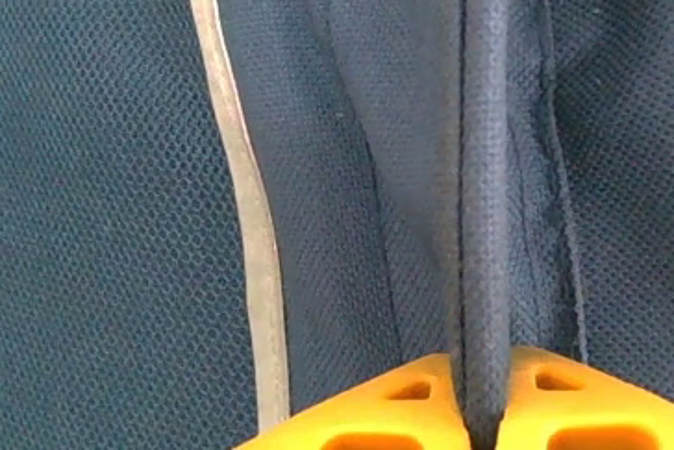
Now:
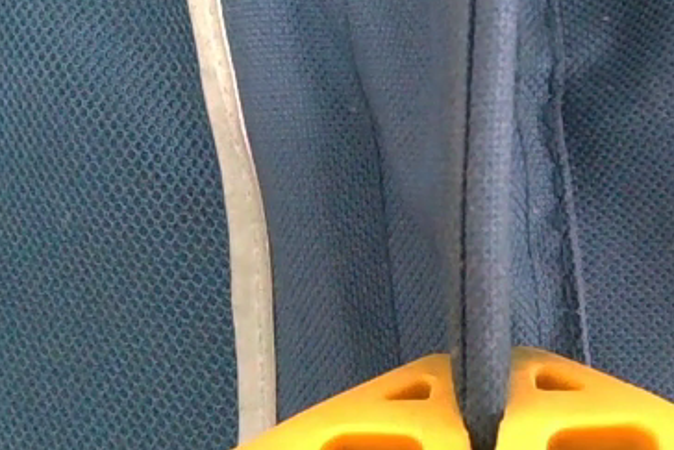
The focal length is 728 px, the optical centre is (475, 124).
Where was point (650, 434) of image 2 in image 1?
on the gripper
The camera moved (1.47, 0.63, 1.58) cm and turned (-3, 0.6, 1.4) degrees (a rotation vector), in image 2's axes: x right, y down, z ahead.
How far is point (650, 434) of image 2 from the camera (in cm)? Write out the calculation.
Match in image 1: it moves with the camera, so can't triangulate
Depth ≈ 7.0 cm
